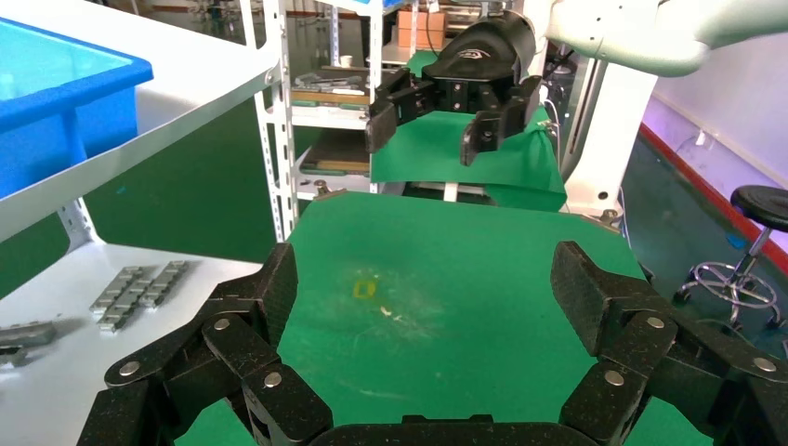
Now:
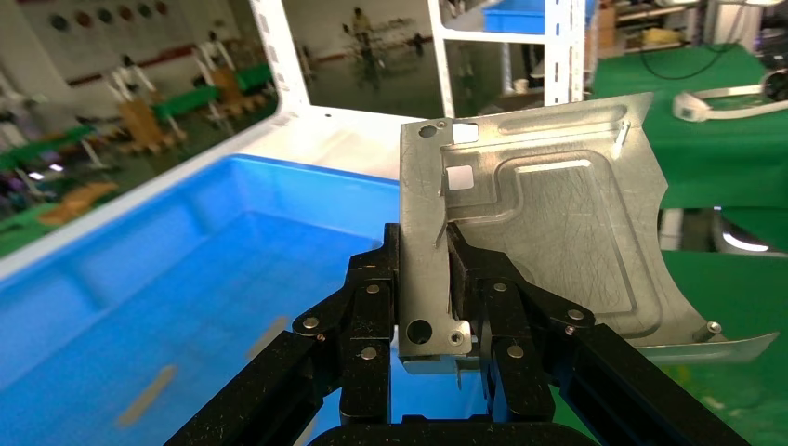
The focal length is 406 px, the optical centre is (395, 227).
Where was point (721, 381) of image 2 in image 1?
[391, 289]
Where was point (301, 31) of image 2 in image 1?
out of view
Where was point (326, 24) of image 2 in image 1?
out of view
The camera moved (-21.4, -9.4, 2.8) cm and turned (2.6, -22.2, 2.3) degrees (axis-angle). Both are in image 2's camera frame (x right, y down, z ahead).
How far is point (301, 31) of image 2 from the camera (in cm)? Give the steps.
In image 1: out of view, so can't triangulate
Depth ≈ 529.3 cm
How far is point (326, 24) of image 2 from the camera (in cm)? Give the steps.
In image 1: out of view, so can't triangulate
Depth ≈ 528.5 cm
